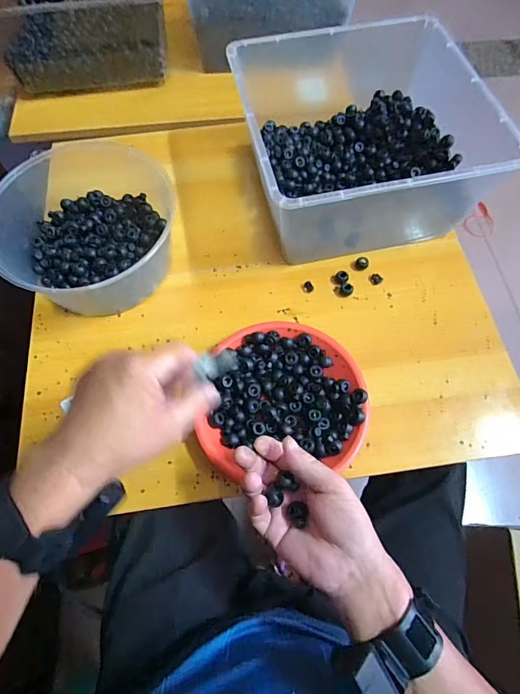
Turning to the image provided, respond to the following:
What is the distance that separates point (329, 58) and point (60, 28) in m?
0.50

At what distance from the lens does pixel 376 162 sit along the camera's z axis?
0.57 metres

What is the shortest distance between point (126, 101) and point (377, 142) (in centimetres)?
43.8

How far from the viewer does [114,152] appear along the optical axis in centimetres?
52.2

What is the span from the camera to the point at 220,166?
613 millimetres

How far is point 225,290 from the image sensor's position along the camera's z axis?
53.5 cm

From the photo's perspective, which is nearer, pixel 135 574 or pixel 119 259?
pixel 135 574

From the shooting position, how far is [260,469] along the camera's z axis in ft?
1.23

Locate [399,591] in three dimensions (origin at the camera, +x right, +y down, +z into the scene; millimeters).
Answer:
(110, 192, 310)

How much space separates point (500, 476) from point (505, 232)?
144.0 cm

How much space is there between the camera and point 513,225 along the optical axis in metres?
1.83

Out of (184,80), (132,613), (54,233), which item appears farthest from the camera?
(184,80)

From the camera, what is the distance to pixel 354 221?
0.55m

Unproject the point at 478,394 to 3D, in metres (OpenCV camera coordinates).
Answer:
(0.262, 0.057, 0.473)

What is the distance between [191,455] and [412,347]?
303 mm

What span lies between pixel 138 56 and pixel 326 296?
1.704ft

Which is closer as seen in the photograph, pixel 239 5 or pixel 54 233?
pixel 54 233

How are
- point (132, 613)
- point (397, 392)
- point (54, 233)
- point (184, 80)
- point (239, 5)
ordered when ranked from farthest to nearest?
point (184, 80), point (239, 5), point (54, 233), point (397, 392), point (132, 613)

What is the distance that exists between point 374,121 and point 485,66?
1.22 meters

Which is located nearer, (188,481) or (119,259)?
(188,481)

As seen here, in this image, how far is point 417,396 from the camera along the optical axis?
1.551 ft

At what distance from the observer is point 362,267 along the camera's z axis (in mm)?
540

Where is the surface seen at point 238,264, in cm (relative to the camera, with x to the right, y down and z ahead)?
(-2.9, -11.6, 55.0)
